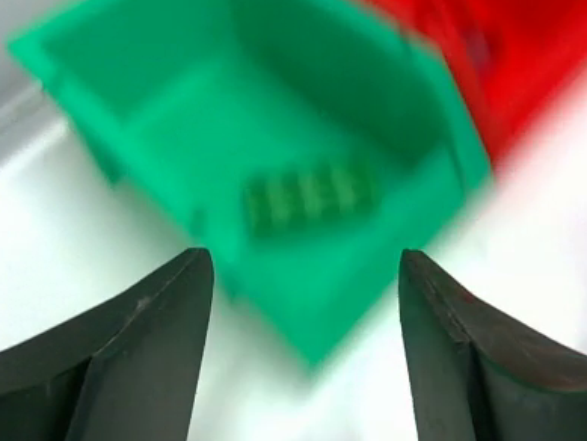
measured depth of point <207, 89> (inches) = 12.8
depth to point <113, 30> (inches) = 10.6
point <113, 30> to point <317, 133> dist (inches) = 4.3
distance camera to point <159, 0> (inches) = 10.9
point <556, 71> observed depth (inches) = 10.7
